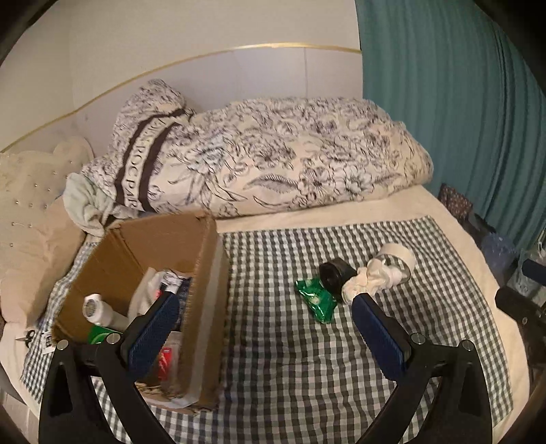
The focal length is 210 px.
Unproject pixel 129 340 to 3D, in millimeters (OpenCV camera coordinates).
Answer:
(-53, 41, 62)

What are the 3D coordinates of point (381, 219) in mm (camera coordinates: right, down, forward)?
(307, -38, 495)

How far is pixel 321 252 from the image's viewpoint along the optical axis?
438 mm

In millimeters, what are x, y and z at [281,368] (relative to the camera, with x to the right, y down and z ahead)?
(24, 193, 260)

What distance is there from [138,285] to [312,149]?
1.825 feet

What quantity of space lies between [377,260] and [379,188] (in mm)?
317

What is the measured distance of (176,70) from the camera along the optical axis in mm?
866

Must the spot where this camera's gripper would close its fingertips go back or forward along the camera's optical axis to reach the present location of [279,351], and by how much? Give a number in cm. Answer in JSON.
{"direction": "forward", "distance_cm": 15.2}

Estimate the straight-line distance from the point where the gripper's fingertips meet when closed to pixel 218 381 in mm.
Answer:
206

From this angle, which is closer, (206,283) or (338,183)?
(206,283)

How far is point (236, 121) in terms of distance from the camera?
593 millimetres

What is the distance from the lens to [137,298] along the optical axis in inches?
13.90

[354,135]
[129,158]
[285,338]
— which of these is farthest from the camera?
[354,135]

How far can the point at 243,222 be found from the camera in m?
0.546

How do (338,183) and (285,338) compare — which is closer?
(285,338)

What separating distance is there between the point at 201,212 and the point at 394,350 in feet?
1.042

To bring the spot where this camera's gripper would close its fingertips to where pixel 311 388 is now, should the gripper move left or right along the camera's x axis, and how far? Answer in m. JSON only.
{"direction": "right", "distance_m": 0.065}

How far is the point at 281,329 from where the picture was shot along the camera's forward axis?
0.313 meters

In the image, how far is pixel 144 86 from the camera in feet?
2.270

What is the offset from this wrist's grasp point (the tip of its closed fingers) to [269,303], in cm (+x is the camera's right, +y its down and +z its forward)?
(0.8, 8.6, 22.5)

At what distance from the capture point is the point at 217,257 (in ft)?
1.025

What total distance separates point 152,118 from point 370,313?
739 millimetres

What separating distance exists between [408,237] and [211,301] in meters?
0.456

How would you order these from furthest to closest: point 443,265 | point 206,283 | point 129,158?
point 129,158 → point 443,265 → point 206,283

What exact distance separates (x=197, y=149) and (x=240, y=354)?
1.596 ft

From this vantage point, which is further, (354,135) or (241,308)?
(354,135)

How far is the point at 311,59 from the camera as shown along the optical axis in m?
0.829
